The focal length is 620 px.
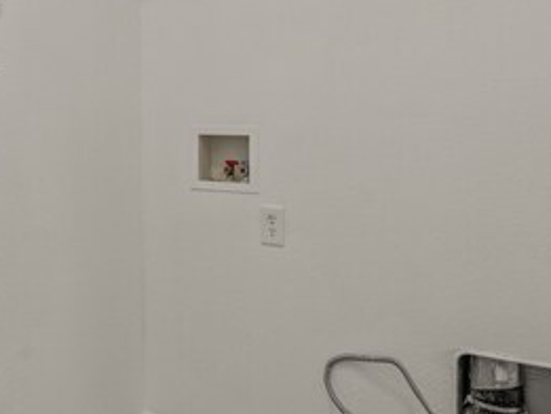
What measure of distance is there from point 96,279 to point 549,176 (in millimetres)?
1270

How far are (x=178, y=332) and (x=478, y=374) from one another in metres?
0.90

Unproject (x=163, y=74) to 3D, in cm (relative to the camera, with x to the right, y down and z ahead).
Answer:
(-37, -44, 200)

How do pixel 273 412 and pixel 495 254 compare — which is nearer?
pixel 495 254

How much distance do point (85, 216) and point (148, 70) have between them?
542mm

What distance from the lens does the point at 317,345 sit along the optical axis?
75.4 inches

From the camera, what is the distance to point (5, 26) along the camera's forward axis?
1.47m

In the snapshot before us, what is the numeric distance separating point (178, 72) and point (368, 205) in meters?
0.73

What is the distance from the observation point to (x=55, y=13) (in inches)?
64.3

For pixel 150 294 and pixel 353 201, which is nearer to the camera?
pixel 353 201

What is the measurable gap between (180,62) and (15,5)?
1.97ft

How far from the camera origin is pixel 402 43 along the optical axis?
5.56 feet

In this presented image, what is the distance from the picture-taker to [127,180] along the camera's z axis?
2.01 meters

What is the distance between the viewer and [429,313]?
178 centimetres

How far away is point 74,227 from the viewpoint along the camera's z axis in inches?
70.6

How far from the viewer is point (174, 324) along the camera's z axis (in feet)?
6.94

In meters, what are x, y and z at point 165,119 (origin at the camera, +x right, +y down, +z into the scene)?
(-0.37, -0.29, 2.02)

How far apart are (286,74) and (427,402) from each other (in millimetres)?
959

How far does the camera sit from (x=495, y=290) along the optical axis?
1710 mm

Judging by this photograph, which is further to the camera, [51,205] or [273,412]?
[273,412]

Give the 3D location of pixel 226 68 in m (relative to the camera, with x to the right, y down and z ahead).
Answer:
(-0.16, -0.43, 1.90)
